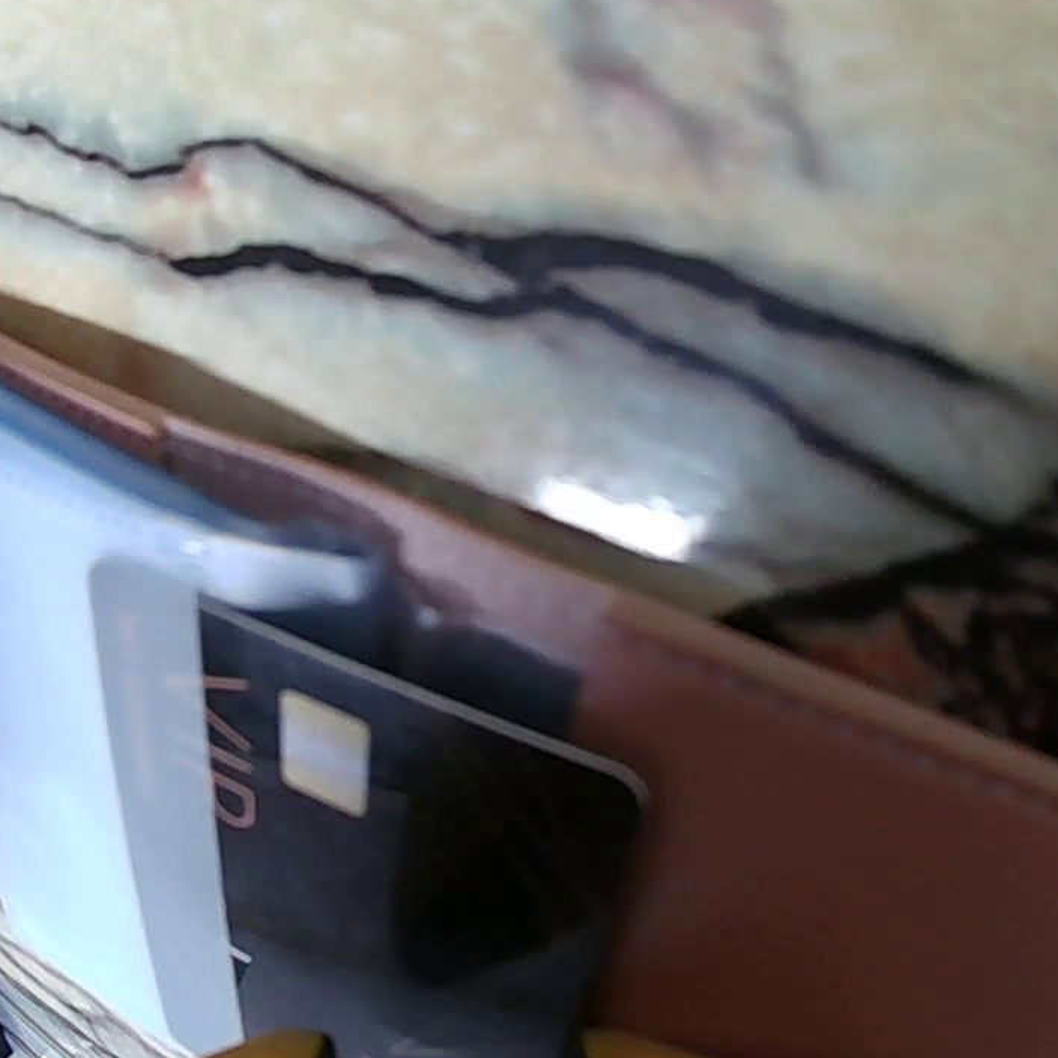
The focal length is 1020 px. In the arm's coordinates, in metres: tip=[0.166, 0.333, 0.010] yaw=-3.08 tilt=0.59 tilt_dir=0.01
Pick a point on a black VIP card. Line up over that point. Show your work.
Black VIP card: at (427, 860)
Spot straight below the gripper: (483, 992)
Offset right in the picture: about -0.006 m
Offset up in the picture: about 0.017 m
Picture right, in the arm's axes = (cos(yaw), sin(yaw)) = (cos(-3.08), sin(-3.08)) = (-0.998, -0.062)
Picture up, in the arm's axes = (-sin(yaw), cos(yaw)) = (0.062, -0.998)
Move = offset right * picture right + offset up * picture up = -0.006 * (-0.998, -0.062) + 0.017 * (0.062, -0.998) = (0.007, -0.017) m
Target = tip + move = (0.166, 0.333) + (0.007, -0.017) = (0.173, 0.316) m
Length of the move = sqrt(0.007^2 + (-0.017)^2) = 0.018 m
Lined up before the move (within 0.02 m)? 0.018 < 0.02, so yes
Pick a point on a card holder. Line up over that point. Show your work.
Card holder: at (888, 908)
Spot straight below the gripper: (483, 992)
Offset right in the picture: about 0.033 m
Offset up in the picture: about 0.027 m
Picture right, in the arm's axes = (cos(yaw), sin(yaw)) = (cos(-3.08), sin(-3.08)) = (-0.998, -0.062)
Picture up, in the arm's axes = (-sin(yaw), cos(yaw)) = (0.062, -0.998)
Move = offset right * picture right + offset up * picture up = 0.033 * (-0.998, -0.062) + 0.027 * (0.062, -0.998) = (-0.031, -0.029) m
Target = tip + move = (0.166, 0.333) + (-0.031, -0.029) = (0.135, 0.304) m
Length of the move = sqrt((-0.031)^2 + (-0.029)^2) = 0.042 m
Lined up before the move (within 0.02 m)? 0.042 >= 0.02, so no
